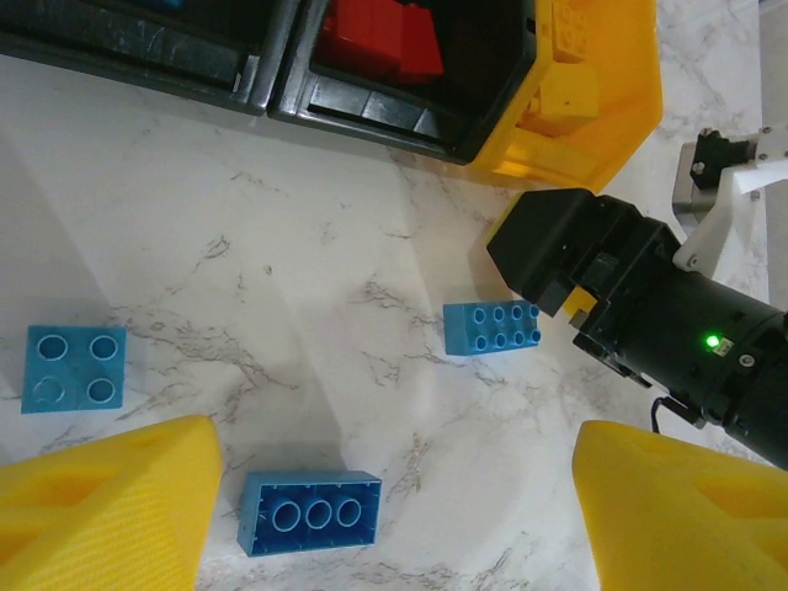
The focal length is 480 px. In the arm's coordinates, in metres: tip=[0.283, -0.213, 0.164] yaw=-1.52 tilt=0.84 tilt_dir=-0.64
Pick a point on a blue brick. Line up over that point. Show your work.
Blue brick: pixel (75, 363)
Spot straight below the gripper: (206, 382)
Offset right in the picture ~ -0.053 m
Offset up in the picture ~ 0.010 m
Picture right, in the arm's axes = (cos(yaw), sin(yaw)) = (cos(-1.52), sin(-1.52)) = (0.051, -0.999)
Picture up, in the arm's axes = (-sin(yaw), cos(yaw)) = (0.999, 0.051)
Move = offset right * picture right + offset up * picture up = -0.053 * (0.051, -0.999) + 0.010 * (0.999, 0.051) = (0.007, 0.053) m
Target = tip + move = (0.283, -0.213) + (0.007, 0.053) = (0.290, -0.160) m
Length of the move = sqrt(0.007**2 + 0.053**2) = 0.053 m
Lined up before moving (within 0.02 m)? 0.053 >= 0.02, so no
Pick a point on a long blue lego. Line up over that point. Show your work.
Long blue lego: pixel (483, 326)
Spot straight below the gripper: (206, 382)
Offset right in the picture ~ 0.152 m
Offset up in the picture ~ 0.028 m
Picture right, in the arm's axes = (cos(yaw), sin(yaw)) = (cos(-1.52), sin(-1.52)) = (0.051, -0.999)
Picture up, in the arm's axes = (-sin(yaw), cos(yaw)) = (0.999, 0.051)
Move = offset right * picture right + offset up * picture up = 0.152 * (0.051, -0.999) + 0.028 * (0.999, 0.051) = (0.036, -0.150) m
Target = tip + move = (0.283, -0.213) + (0.036, -0.150) = (0.319, -0.363) m
Length of the move = sqrt(0.036**2 + (-0.150)**2) = 0.154 m
Lined up before moving (within 0.02 m)? 0.154 >= 0.02, so no
